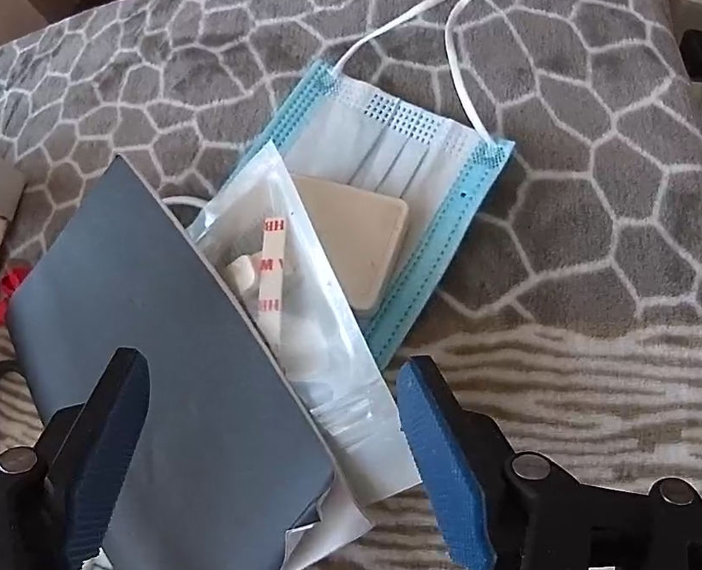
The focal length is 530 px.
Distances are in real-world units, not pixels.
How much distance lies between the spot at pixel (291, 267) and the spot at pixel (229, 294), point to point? Approx. 2.0 cm
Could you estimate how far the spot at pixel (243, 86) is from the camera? Approx. 22.2 cm
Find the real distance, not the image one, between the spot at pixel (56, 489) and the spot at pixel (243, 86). Approx. 19.8 cm
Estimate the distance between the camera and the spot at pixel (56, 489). Approx. 6.7 cm
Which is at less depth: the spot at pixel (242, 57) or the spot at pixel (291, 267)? The spot at pixel (291, 267)
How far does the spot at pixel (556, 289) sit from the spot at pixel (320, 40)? Approx. 14.9 cm
